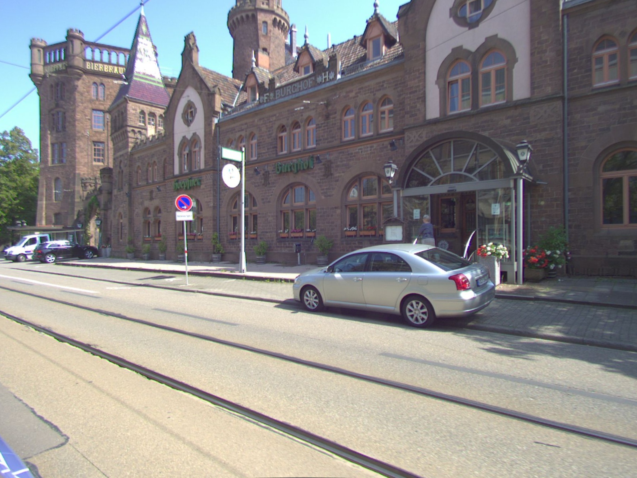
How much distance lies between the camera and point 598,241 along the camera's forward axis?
11783 millimetres

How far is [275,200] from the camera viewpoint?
19956mm

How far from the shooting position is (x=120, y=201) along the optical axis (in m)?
30.1

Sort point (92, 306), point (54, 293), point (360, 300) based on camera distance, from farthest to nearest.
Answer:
point (54, 293)
point (92, 306)
point (360, 300)

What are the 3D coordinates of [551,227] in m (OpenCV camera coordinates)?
(6.48, -0.31, 11.31)

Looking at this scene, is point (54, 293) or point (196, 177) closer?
point (54, 293)

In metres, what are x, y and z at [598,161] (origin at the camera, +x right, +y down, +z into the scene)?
(8.15, -2.18, 11.90)

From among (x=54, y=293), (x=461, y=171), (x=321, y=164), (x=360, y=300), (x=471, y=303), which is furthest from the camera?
(x=321, y=164)

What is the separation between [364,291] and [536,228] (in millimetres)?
7213

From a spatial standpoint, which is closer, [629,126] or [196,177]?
[629,126]

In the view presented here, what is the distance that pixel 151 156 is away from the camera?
90.7ft

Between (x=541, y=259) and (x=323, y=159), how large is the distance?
9970 millimetres

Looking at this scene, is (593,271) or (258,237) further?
(258,237)

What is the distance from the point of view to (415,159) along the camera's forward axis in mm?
12684

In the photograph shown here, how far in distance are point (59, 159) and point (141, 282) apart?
3425cm

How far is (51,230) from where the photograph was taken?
1521 inches

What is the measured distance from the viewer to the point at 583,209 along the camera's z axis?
1200cm

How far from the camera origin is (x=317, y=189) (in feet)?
60.1

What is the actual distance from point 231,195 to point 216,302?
12094mm

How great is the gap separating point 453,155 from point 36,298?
13.9 m

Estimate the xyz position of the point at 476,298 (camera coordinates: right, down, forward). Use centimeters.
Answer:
(270, 100, 690)

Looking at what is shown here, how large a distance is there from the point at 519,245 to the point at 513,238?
0.87 feet

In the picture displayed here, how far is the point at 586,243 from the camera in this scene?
1196cm
